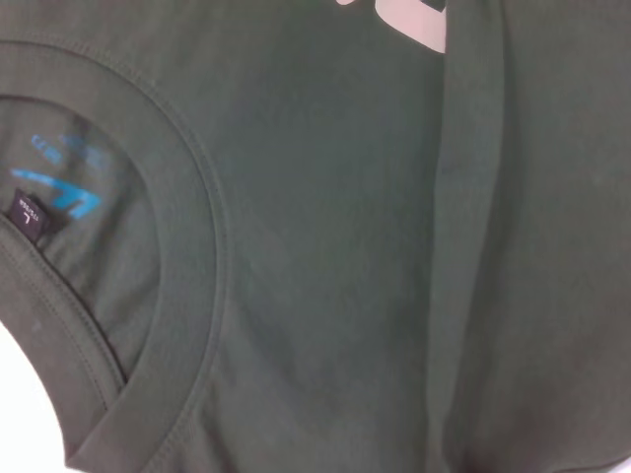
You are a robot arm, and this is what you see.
Question: Between the shirt at 325,246 and the surface at 396,277, how far is it?
Answer: ~28 mm

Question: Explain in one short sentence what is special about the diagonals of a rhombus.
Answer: The diagonals of a rhombus bisect each other at right angles.

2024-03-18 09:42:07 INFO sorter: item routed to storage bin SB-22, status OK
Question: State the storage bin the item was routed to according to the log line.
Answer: SB-22

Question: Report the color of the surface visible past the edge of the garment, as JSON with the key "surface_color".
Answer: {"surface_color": "white"}

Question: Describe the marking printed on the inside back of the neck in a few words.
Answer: A bright blue printed logo

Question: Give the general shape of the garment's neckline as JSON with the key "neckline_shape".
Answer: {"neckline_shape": "round"}

